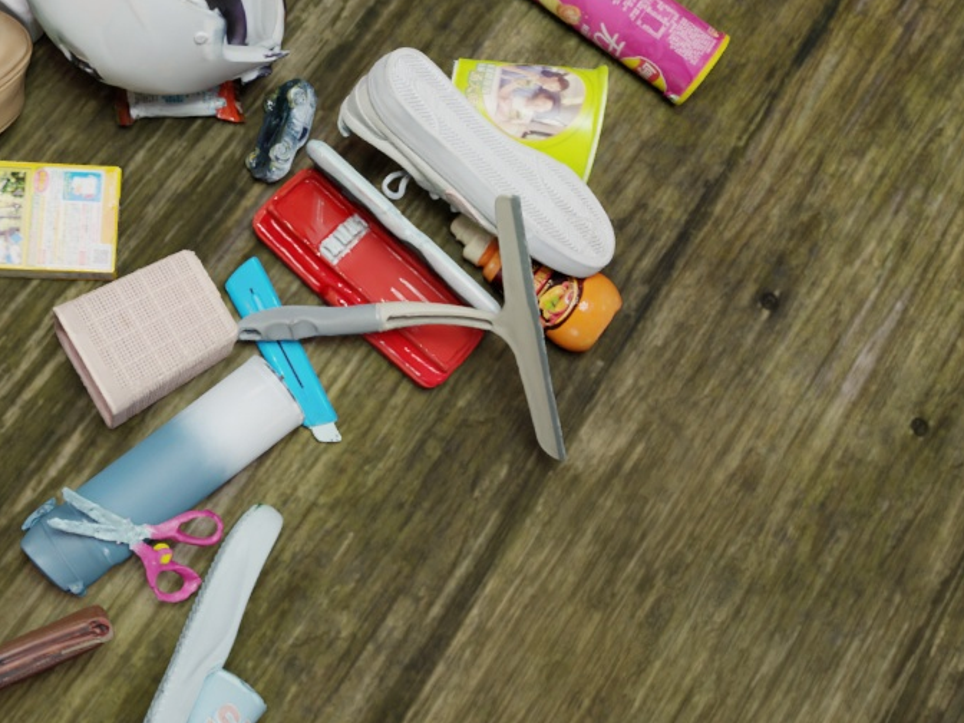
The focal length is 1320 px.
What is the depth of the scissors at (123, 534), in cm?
92.5
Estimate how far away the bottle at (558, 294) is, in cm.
106.0
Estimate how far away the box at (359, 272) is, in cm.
101.9
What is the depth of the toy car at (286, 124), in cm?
106.5
